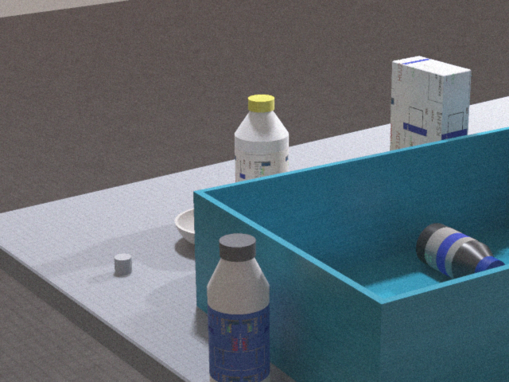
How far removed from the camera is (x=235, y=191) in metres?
1.17

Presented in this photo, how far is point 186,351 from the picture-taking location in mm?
1099

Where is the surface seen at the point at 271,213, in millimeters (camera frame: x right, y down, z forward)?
(17, 22, 1197)

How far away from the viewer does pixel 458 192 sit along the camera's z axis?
132.0cm

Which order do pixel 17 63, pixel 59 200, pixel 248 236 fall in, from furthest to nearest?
pixel 17 63 > pixel 59 200 > pixel 248 236

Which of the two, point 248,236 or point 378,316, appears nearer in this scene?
point 378,316

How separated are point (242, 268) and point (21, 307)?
1791 mm

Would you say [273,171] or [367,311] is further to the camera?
[273,171]

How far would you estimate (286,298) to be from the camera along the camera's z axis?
1031 millimetres

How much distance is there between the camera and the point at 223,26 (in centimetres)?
551.4

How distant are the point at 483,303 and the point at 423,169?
0.34 m

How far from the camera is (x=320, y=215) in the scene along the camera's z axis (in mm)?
1229

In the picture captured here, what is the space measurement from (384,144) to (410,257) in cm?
41.4

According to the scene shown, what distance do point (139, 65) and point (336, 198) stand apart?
3664mm

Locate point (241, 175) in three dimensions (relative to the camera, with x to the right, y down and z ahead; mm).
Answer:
(-15, -18, 1397)

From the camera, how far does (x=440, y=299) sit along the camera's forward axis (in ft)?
3.08

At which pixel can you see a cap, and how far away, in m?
(122, 264), 1.260 m

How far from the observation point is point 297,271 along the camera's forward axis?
3.301 ft
